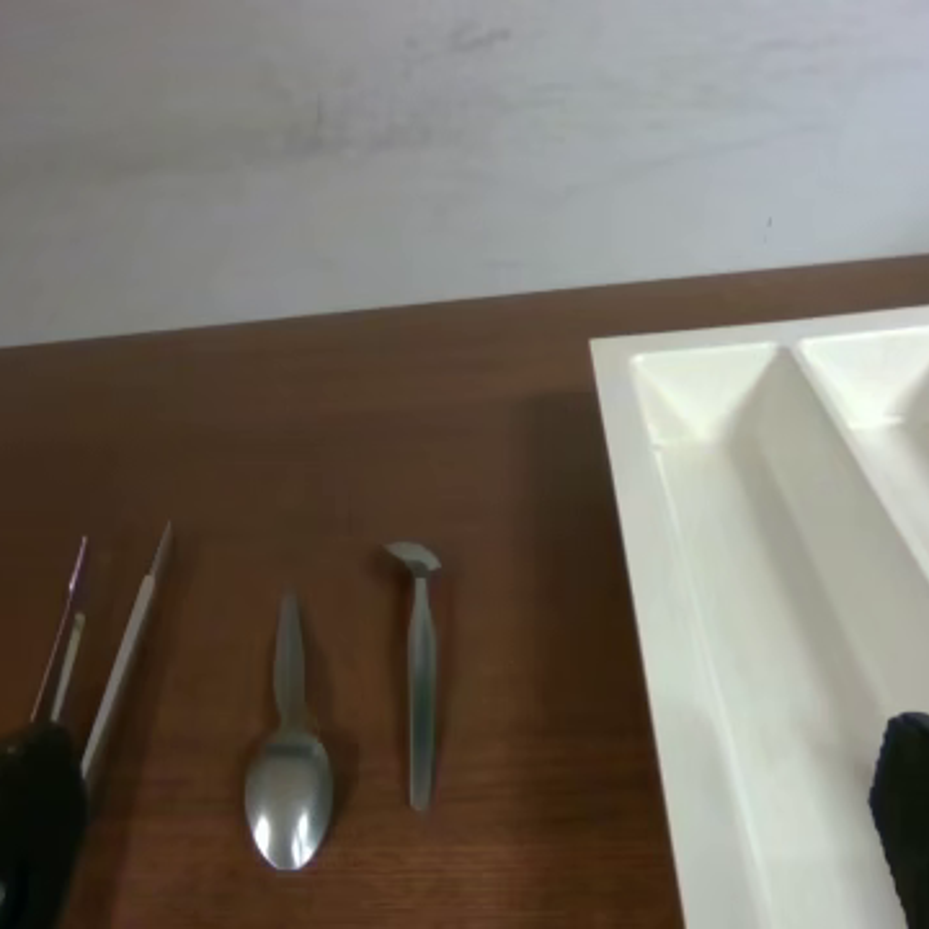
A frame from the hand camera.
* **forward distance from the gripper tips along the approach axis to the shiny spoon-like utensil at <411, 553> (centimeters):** 24.7
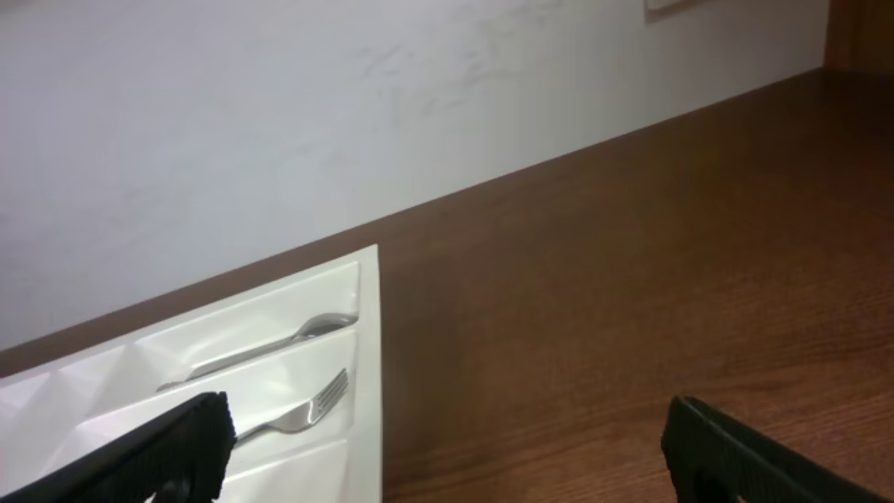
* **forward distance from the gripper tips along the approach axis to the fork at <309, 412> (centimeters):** 19.2
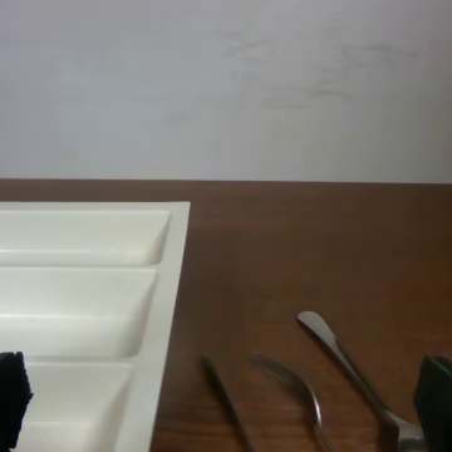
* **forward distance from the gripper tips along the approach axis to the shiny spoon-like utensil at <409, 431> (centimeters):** 11.1
